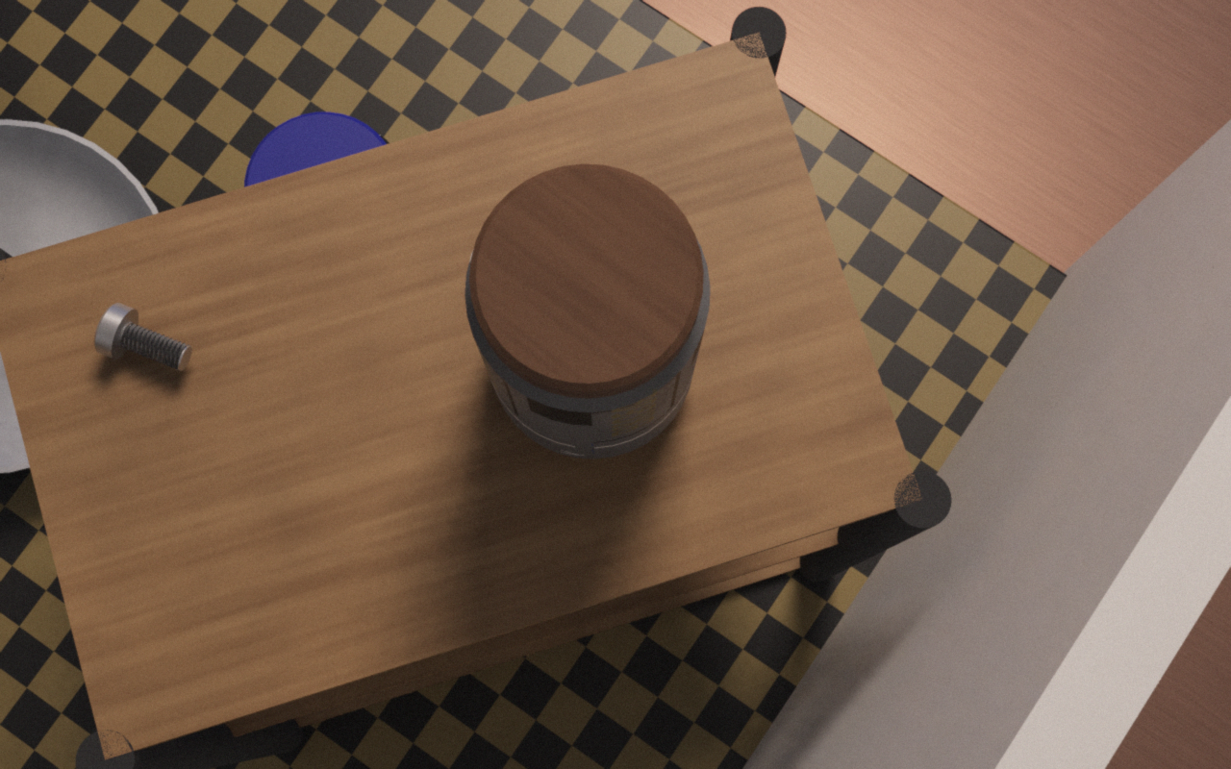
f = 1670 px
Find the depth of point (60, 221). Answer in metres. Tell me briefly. Its depth is about 0.919 m.
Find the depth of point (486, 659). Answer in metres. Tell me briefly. Its depth is about 0.875 m.
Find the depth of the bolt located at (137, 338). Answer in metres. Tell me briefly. Its depth is about 0.582 m.
